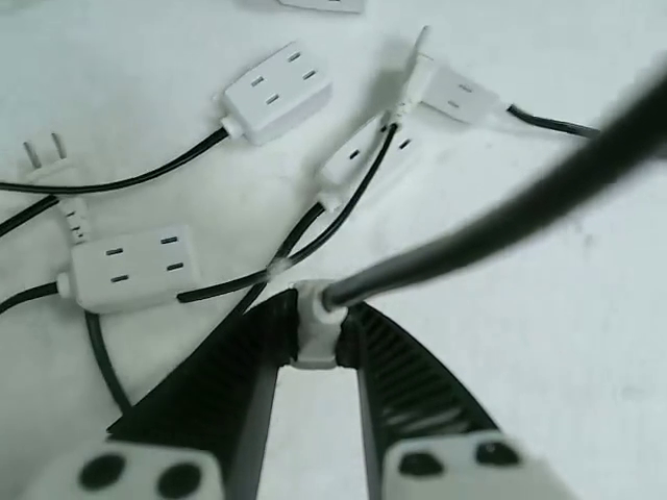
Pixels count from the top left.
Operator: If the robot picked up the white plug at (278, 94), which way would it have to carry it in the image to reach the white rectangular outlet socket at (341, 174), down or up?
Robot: Down.
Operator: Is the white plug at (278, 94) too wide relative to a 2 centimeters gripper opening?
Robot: Yep.
